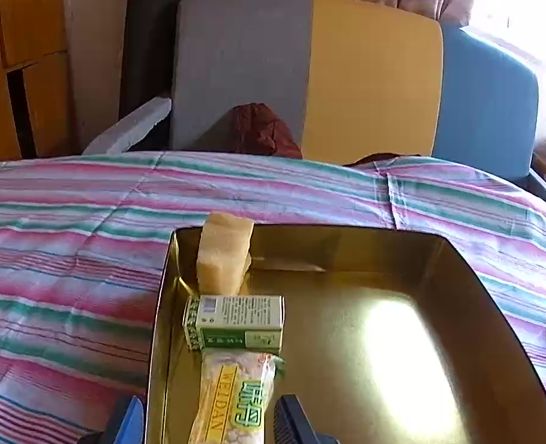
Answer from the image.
Could you check if the spot at pixel [425, 310] is closer to the camera than 80 cm? yes
Tell me how far it is between the spot at pixel [216, 159] and the spot at pixel [320, 34]. (Unit: centimetres) 62.0
Say the depth of the spot at pixel [216, 159]. (Unit: centimetres) 55.9
Work out whether the spot at pixel [89, 18] or the spot at pixel [276, 2] is the more distant one. spot at pixel [89, 18]
Range to the spot at pixel [320, 34] (centimetres)? 93.7
